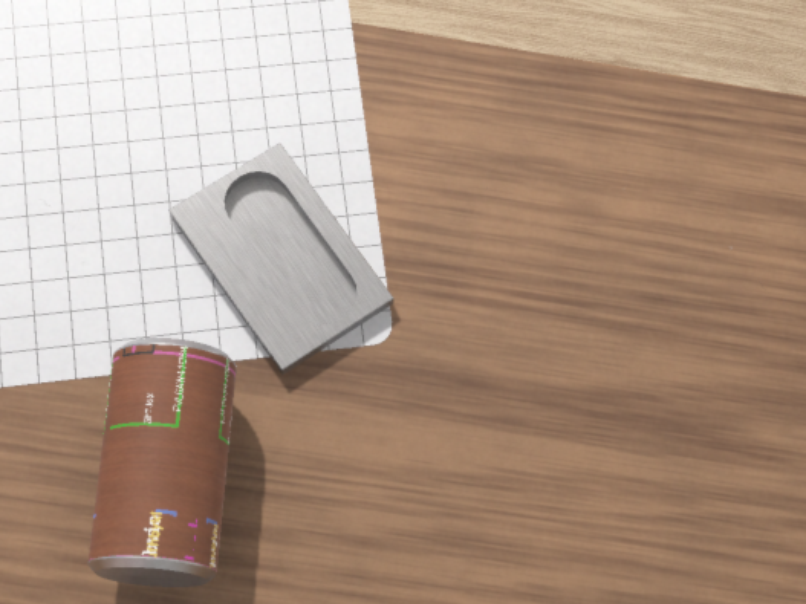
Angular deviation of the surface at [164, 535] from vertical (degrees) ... 75
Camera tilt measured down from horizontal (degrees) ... 71
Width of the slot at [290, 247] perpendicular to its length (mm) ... 38
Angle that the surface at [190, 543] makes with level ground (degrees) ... 40
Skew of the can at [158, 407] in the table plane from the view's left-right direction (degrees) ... 86
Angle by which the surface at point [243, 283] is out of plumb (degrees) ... 90
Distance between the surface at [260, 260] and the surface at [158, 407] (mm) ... 133
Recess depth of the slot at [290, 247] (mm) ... 9
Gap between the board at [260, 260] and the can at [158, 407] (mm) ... 26
